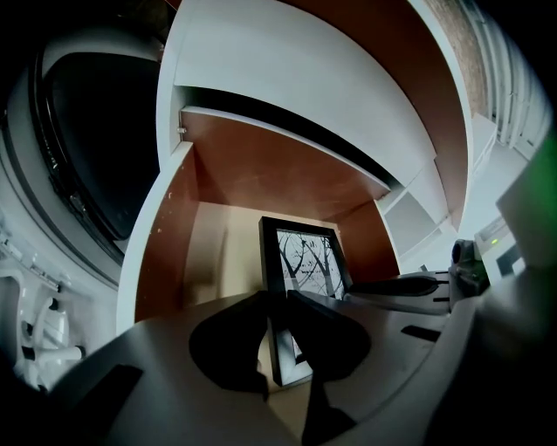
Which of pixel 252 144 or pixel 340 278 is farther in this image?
pixel 340 278

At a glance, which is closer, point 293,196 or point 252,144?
point 252,144

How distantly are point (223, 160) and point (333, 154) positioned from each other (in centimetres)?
11.4

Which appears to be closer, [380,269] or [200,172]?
[200,172]

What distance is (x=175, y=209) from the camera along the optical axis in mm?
92

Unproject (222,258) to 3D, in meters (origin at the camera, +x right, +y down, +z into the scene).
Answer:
(-0.070, 0.044, 0.153)

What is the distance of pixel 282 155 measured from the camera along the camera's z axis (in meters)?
0.12

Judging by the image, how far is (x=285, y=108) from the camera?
7.8cm

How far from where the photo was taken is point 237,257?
0.16 m

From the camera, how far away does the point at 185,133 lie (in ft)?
0.29

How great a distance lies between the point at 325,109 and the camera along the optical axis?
79 millimetres

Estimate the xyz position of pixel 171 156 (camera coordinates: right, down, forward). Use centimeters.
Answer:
(-8.6, -5.4, 8.2)

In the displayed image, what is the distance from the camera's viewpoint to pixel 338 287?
0.13m

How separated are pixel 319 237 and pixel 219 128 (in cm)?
14.6

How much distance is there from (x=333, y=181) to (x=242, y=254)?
0.15m

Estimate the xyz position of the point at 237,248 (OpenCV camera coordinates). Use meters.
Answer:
(-0.054, 0.033, 0.167)

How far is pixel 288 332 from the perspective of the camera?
96 mm

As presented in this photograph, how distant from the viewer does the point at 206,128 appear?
0.09 metres

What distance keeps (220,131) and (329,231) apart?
15.4 centimetres

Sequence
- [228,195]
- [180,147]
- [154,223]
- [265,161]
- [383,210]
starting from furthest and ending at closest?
1. [383,210]
2. [228,195]
3. [265,161]
4. [180,147]
5. [154,223]

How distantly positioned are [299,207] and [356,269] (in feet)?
0.52

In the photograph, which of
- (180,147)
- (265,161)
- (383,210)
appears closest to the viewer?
(180,147)

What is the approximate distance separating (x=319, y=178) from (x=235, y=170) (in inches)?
3.97
